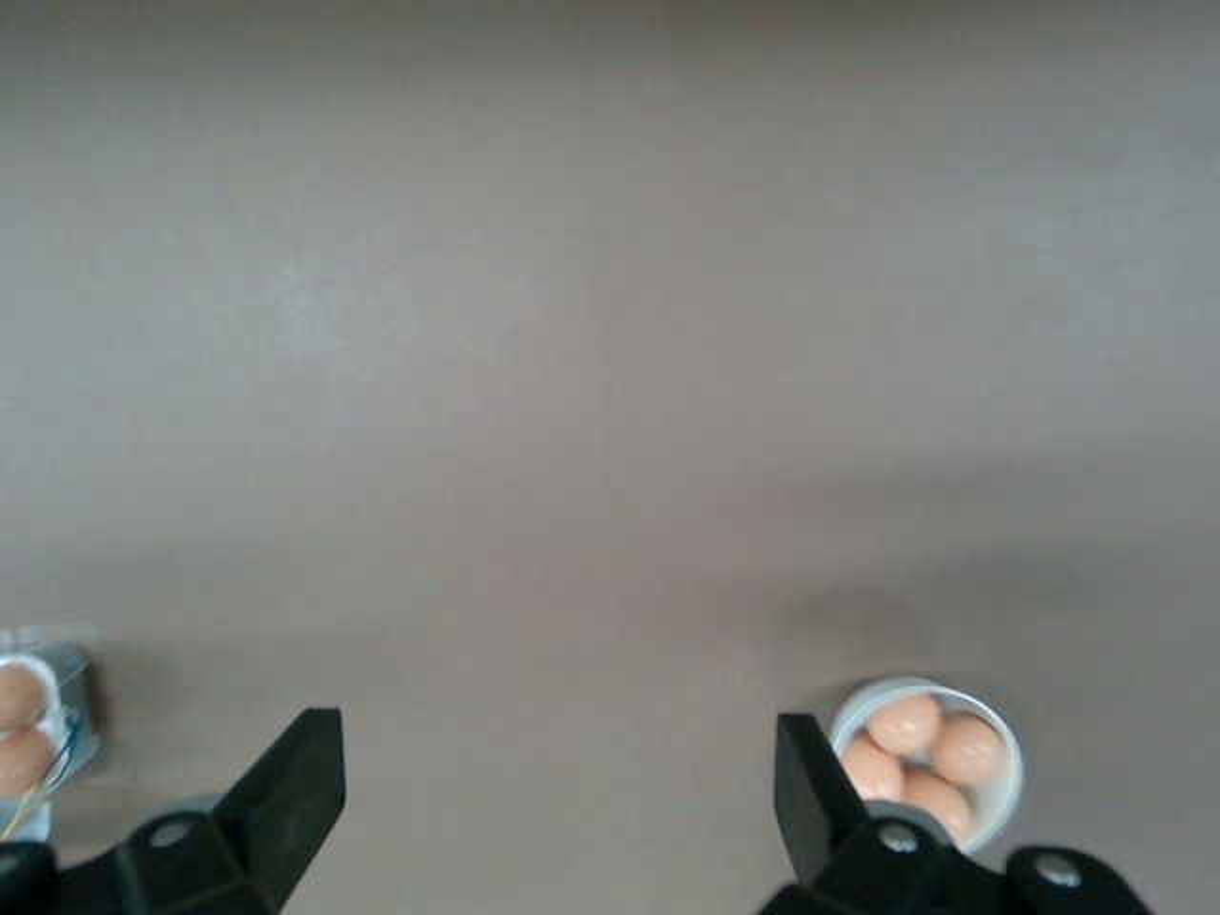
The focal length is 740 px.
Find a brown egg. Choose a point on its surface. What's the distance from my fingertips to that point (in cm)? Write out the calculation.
Where the fingertips would meet: at (566, 729), depth ≈ 16.4 cm
Brown egg: at (967, 752), depth ≈ 46.5 cm
Forward = object depth − fingertip depth = 46.5 − 16.4 = 30.1 cm
Right of the fingertips ≈ 23.5 cm
Down from the fingertips ≈ 12.6 cm
Distance = √(forward² + right² + down²) = √(30.1² + 23.5² + 12.6²) = 40.2 cm
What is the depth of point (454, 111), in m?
0.468
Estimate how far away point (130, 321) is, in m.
0.492
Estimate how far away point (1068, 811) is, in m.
0.510
